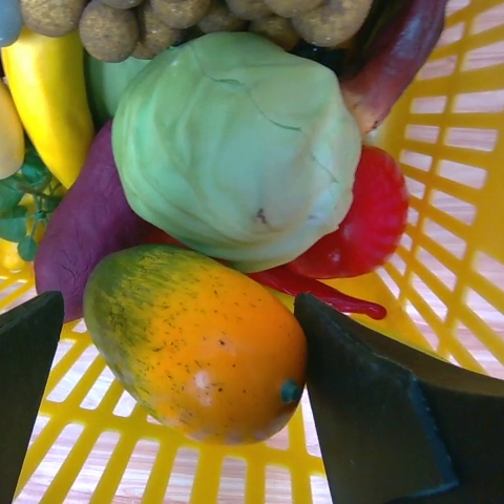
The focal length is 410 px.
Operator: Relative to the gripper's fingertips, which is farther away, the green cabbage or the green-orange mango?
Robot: green cabbage
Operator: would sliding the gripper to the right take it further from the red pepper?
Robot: No
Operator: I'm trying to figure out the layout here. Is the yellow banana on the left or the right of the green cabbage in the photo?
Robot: left
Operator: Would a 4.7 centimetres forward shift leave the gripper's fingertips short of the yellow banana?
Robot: Yes
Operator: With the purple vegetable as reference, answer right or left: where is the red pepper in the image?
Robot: right
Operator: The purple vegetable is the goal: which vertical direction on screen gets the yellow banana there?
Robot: down
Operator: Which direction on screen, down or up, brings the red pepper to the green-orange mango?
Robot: down
